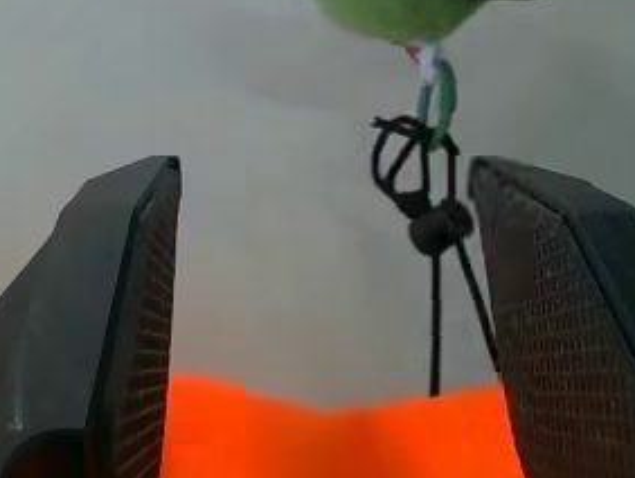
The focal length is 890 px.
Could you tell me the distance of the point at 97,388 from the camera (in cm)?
6.4

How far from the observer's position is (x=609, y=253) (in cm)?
7.7

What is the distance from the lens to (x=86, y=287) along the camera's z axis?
0.072 metres

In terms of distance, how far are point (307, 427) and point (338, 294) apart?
0.040 meters

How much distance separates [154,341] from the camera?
3.15 inches

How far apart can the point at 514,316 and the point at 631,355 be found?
2.6 centimetres

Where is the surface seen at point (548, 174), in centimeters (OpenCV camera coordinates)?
(2.4, -0.7, 9.7)

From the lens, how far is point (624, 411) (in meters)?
0.071

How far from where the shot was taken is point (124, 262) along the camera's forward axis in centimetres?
7.5

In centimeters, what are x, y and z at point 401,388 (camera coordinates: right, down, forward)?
(1.8, 3.2, 20.0)

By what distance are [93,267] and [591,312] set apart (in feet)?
0.134

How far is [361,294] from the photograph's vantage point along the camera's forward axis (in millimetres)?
216

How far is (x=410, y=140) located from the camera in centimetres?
24.5

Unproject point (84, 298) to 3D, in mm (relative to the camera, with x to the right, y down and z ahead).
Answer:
(-19, 5, 71)

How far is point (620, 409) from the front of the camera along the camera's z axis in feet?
0.234
